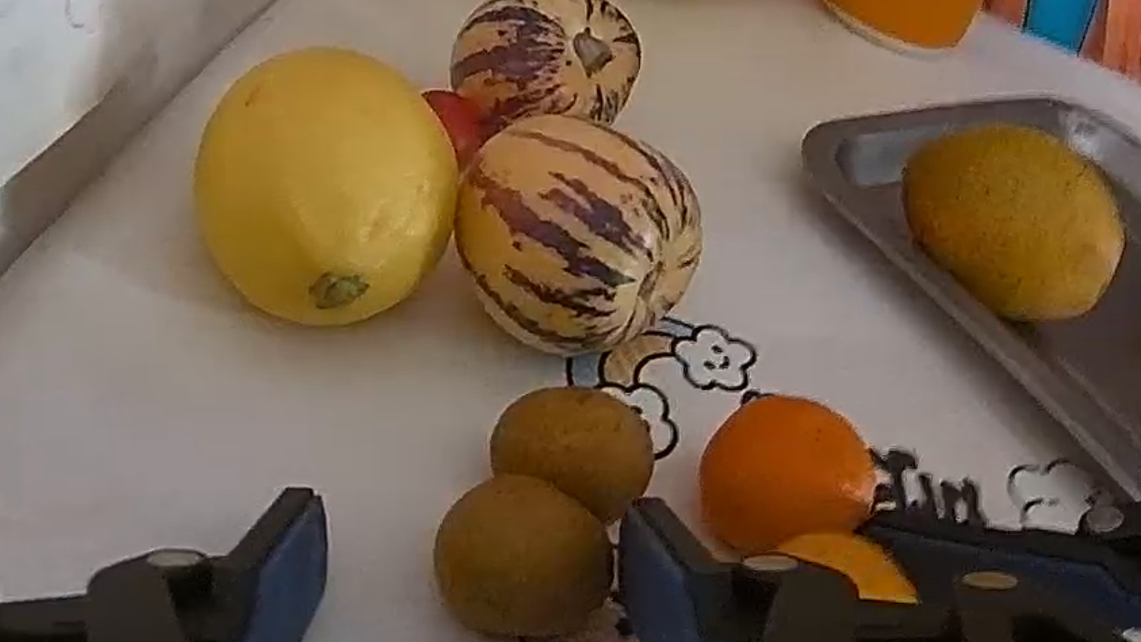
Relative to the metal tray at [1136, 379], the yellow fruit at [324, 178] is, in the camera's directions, 232 millimetres left, 50 millimetres up and 71 millimetres back.
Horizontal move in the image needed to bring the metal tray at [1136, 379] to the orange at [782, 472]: left.
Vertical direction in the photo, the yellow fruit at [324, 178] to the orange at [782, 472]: down.
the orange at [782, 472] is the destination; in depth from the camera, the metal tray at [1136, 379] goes closer
